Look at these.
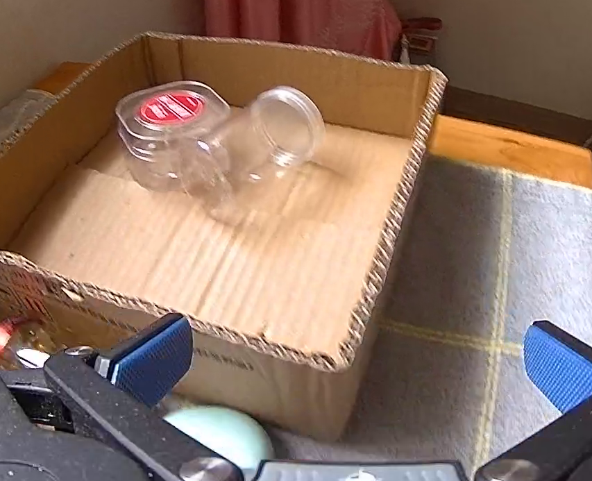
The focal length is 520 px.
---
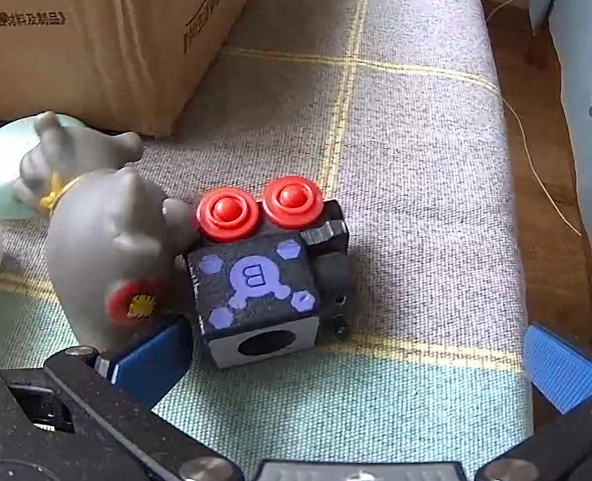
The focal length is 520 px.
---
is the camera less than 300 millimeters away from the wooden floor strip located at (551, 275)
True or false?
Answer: False.
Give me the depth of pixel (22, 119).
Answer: 201 millimeters.
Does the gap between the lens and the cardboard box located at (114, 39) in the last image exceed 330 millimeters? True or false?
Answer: False.
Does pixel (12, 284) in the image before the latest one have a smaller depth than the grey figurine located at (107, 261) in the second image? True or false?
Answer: False.
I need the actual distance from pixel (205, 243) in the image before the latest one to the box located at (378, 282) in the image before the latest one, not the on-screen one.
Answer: 133 millimeters.
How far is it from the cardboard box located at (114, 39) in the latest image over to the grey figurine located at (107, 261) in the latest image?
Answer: 90 millimeters.
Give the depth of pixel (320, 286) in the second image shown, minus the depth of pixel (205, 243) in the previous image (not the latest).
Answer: -162 millimeters.
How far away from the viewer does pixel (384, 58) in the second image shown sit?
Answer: 259 millimeters.
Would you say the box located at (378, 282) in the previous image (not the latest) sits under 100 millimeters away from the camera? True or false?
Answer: False.
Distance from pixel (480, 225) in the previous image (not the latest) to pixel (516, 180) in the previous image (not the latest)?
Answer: 62 millimeters.
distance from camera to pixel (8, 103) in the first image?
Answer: 481 millimeters.
